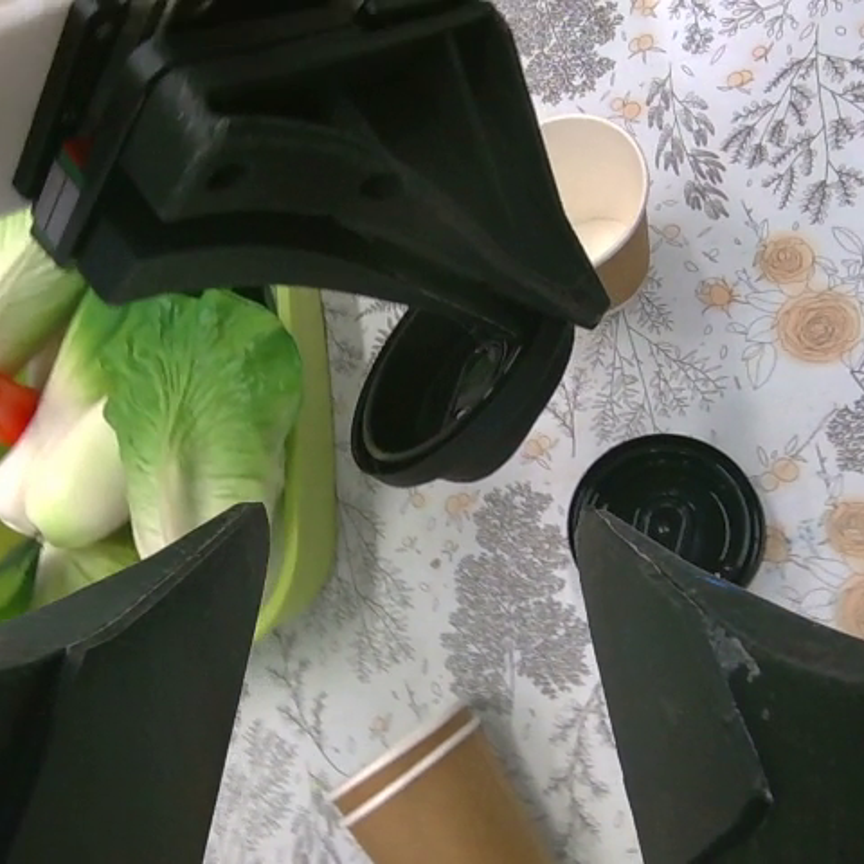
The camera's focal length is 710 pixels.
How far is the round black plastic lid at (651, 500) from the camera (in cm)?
32.3
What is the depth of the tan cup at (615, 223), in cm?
37.5
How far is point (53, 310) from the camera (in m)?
0.445
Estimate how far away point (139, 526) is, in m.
0.376
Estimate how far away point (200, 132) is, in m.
0.104
